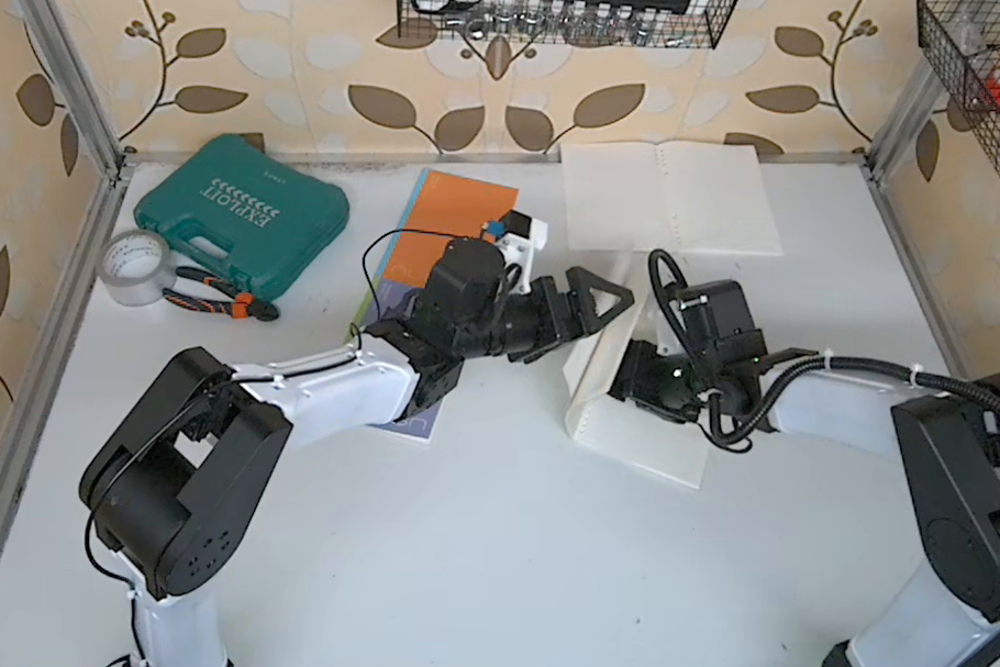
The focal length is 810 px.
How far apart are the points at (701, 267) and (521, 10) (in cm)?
44.4
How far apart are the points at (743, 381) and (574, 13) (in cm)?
43.0
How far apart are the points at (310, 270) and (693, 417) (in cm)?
52.4
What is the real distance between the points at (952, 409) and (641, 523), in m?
0.454
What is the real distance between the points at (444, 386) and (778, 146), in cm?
81.0
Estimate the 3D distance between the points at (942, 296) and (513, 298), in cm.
70.9
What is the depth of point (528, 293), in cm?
79.2
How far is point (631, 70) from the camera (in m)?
1.145
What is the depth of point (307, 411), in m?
0.546
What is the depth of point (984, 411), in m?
0.535
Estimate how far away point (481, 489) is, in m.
0.917
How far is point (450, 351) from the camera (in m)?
0.715
